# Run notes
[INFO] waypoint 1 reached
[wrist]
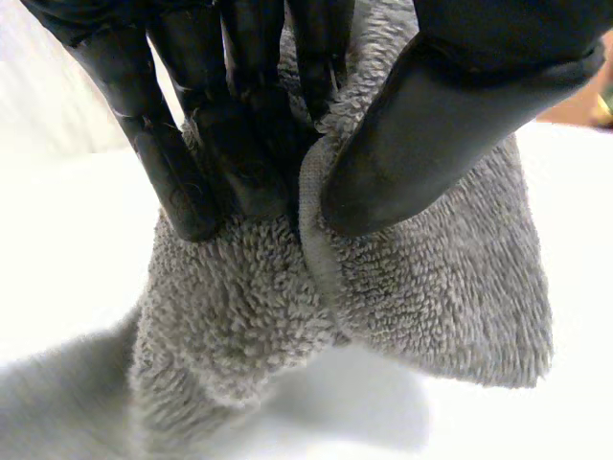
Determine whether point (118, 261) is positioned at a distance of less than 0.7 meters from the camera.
yes
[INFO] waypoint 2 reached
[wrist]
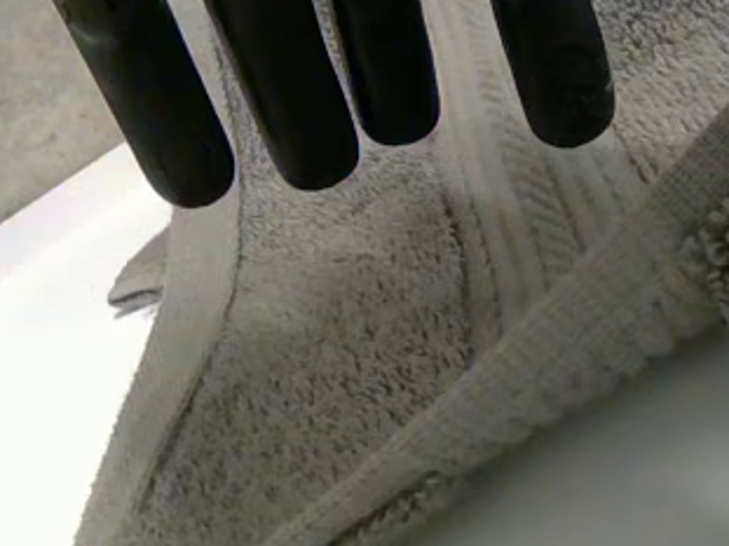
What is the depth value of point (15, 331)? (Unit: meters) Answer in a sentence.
The scene depth at point (15, 331) is 0.305 meters.
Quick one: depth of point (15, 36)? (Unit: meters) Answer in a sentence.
Point (15, 36) has a depth from the camera of 0.527 meters.
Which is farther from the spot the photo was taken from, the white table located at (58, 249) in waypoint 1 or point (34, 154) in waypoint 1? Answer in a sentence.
Of the white table located at (58, 249) in waypoint 1 and point (34, 154) in waypoint 1, the camera is farther from point (34, 154) in waypoint 1.
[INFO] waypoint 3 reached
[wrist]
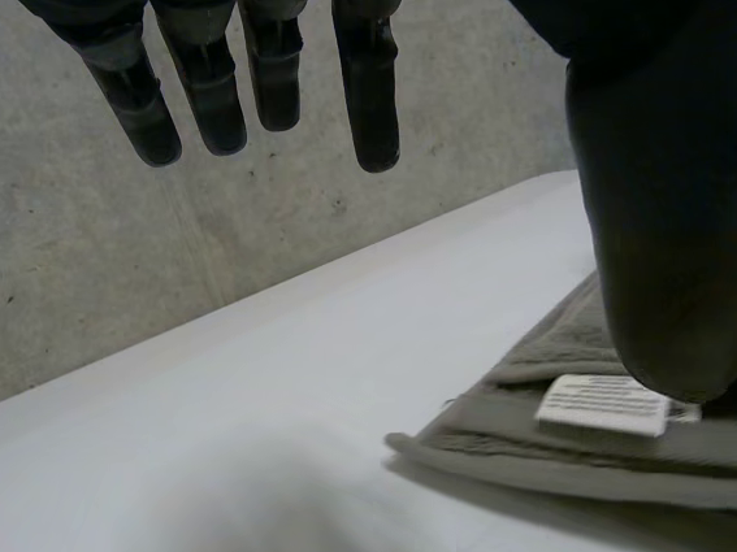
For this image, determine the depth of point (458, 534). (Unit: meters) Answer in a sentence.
Point (458, 534) lies at roughly 0.190 meters from the camera.
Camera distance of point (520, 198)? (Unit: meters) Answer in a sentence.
From the viewpoint of this photo, point (520, 198) is 0.817 meters away.
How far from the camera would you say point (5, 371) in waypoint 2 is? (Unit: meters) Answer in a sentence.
Along the camera's viewing axis, point (5, 371) in waypoint 2 is 0.281 meters out.
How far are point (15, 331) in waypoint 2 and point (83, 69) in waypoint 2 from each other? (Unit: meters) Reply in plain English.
Straight-line distance, point (15, 331) in waypoint 2 to point (83, 69) in waypoint 2: 0.276 meters.
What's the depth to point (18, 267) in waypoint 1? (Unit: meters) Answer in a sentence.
The estimated depth of point (18, 267) in waypoint 1 from the camera is 0.317 meters.
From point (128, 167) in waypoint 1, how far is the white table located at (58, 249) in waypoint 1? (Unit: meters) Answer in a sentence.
In the real scene, point (128, 167) in waypoint 1 and the white table located at (58, 249) in waypoint 1 are separated by 0.244 meters, point to point.
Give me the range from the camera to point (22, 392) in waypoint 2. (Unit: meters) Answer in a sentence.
The camera is separated from point (22, 392) in waypoint 2 by 0.262 meters.
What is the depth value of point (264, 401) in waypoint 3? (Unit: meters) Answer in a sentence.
The depth of point (264, 401) in waypoint 3 is 0.351 meters.
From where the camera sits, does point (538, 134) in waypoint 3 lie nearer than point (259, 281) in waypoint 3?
no
